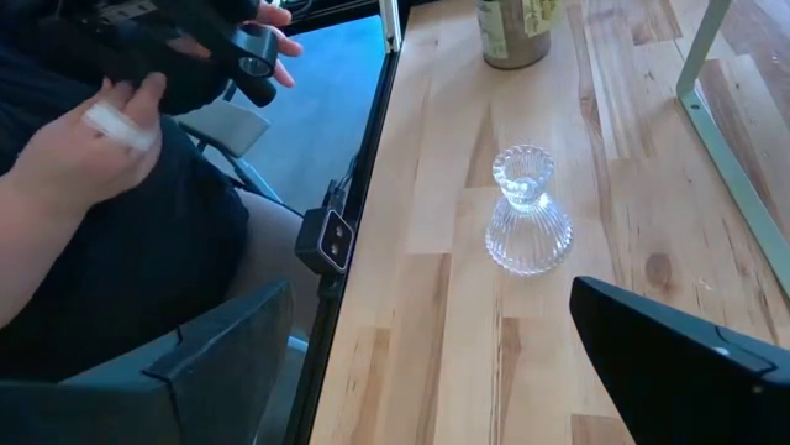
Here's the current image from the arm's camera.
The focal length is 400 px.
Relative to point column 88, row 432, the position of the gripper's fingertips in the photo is higher.
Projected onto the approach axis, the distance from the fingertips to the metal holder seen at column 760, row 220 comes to 7 inches.
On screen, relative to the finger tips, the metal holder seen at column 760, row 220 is higher.
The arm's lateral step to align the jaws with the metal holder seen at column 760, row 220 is 10 inches to the right.
